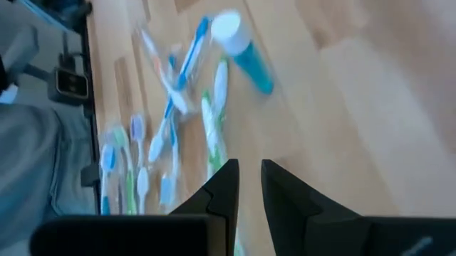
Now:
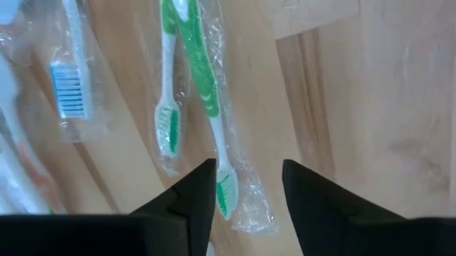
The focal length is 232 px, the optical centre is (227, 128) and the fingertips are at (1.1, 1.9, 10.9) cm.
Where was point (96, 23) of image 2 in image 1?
[183, 160]
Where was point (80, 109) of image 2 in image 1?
[168, 200]
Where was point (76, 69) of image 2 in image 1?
[170, 180]
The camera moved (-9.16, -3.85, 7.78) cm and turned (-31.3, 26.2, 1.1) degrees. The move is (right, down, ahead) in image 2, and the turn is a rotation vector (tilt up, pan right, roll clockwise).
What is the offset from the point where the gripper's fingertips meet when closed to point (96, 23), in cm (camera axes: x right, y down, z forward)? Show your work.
Same point in image 1: (183, 160)
Lens distortion: small
Without the rotation = (183, 160) rotated by (31.3, -26.2, -1.1) degrees = (38, 19)
Parallax in x = 38 - 96 = -58 px
Pixels from centre = 38 - 227 = -189 px
Depth = (focal length * move right - pixels from centre * move ahead) / parallax = (232 * (-9.16) - (-189) * 7.78) / (-58) = (-2125.12 - (-1470.42)) / (-58) = -654.7 / (-58) = 11.3 cm
Right of the camera: about -6.4 cm
Down from the camera: about -5.3 cm
Offset = (right, down, depth) - fingertips = (-6.4, -5.3, 11.3) - (1.1, 1.9, 10.9) = (-7.5, -7.2, 0.4) cm
Is that point where the fingertips would close? no
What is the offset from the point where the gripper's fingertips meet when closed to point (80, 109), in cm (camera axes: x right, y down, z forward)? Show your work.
Same point in image 1: (168, 200)
Lens distortion: small
Without the rotation = (168, 200) rotated by (31.3, -26.2, -1.1) degrees = (30, 72)
Parallax in x = 30 - 80 = -50 px
Pixels from centre = 30 - 227 = -197 px
Depth = (focal length * move right - pixels from centre * move ahead) / parallax = (232 * (-9.16) - (-197) * 7.78) / (-50) = (-2125.12 - (-1532.66)) / (-50) = -592.46 / (-50) = 11.8 cm
Right of the camera = (x - centre x) * depth / focal length = (80 - 227) * 11.8 / 232 = -7.5 cm
Down from the camera = (y - centre y) * depth / focal length = (109 - 128) * 11.8 / 232 = -1.0 cm
Offset = (right, down, depth) - fingertips = (-7.5, -1.0, 11.8) - (1.1, 1.9, 10.9) = (-8.6, -2.9, 0.9) cm
Is that point where the fingertips would close? no
